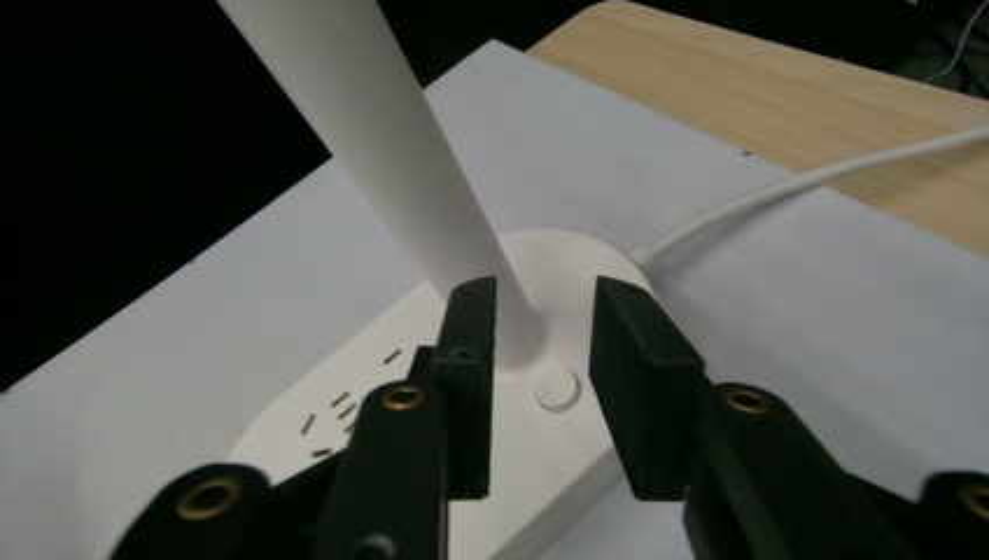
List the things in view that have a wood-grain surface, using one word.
tabletop
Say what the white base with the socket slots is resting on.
a pale sheet or board
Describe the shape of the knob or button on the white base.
round, like a disc
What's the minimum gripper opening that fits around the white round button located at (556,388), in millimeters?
14
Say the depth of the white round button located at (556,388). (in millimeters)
163
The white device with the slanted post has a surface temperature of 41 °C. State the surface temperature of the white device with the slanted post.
41 °C
